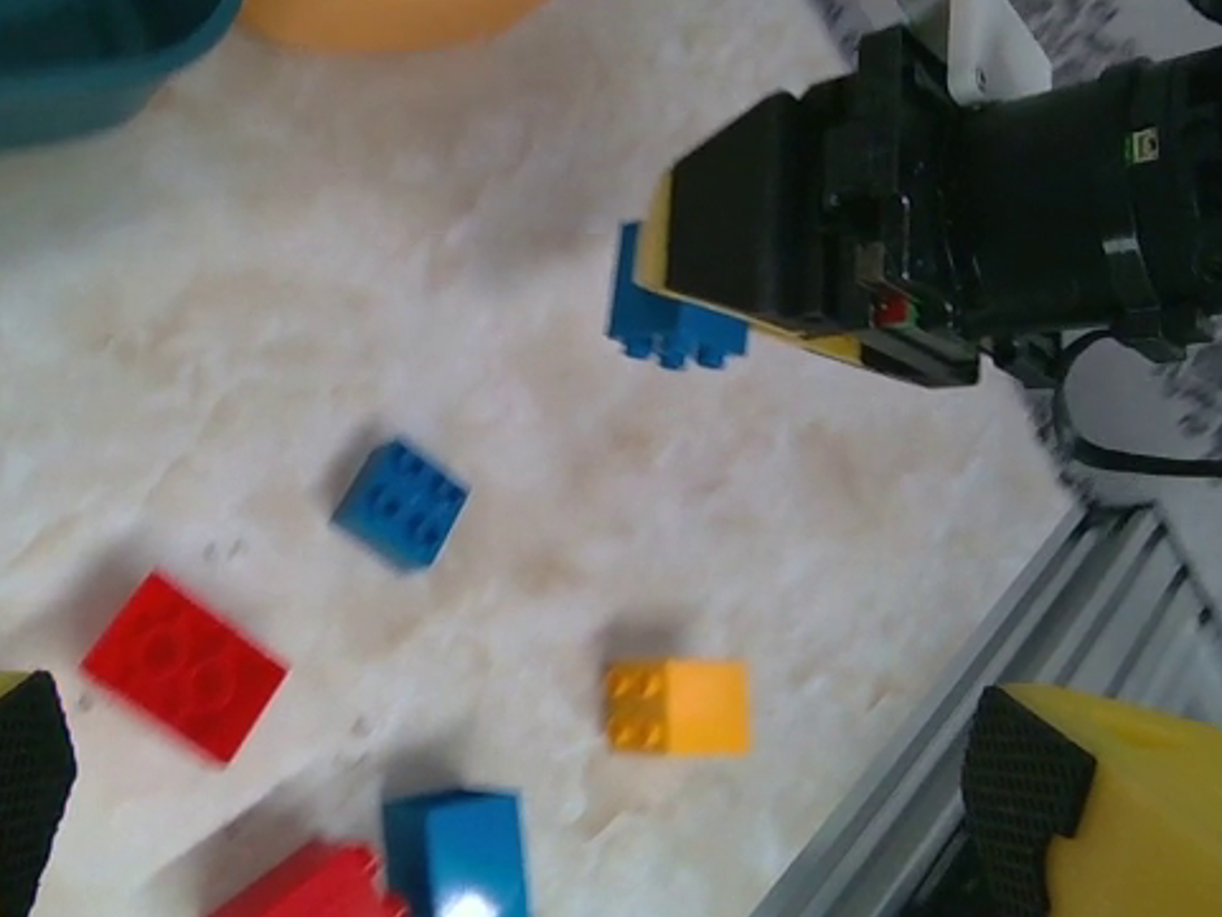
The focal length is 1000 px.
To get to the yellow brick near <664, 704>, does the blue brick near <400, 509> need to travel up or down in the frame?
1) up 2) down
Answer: 2
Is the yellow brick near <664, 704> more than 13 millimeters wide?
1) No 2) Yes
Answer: 2
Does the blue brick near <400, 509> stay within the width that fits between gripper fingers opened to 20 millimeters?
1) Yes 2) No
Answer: 2
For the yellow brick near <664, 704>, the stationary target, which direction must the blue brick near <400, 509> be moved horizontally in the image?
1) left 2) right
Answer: 2
